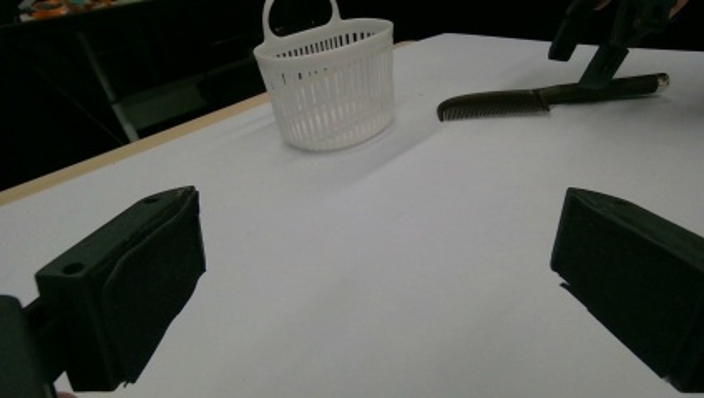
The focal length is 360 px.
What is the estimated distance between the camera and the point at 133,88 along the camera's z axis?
4.862 ft

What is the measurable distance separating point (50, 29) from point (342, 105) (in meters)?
0.94

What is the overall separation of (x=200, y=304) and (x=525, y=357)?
0.584 ft

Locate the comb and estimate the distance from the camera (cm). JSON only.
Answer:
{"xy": [530, 98], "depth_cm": 37.5}

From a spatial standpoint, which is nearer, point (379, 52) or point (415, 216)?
point (415, 216)

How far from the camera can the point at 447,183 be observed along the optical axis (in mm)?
286

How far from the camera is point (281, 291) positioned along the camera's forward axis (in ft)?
0.71

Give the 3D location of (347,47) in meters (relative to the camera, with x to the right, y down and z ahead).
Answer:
(-0.002, -0.125, 0.296)

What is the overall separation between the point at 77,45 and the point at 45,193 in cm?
132.9

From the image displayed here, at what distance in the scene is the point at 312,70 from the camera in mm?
301

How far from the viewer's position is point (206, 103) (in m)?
1.48

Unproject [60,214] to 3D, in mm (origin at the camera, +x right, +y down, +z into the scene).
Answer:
(-257, 15, 316)

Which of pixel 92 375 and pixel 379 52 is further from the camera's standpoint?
pixel 379 52

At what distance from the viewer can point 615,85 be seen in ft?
1.18

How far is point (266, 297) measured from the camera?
0.21 meters

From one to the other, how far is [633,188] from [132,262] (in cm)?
30.9

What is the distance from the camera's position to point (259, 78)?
1.32 meters

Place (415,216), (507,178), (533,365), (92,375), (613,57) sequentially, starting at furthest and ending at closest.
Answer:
(613,57)
(507,178)
(415,216)
(533,365)
(92,375)
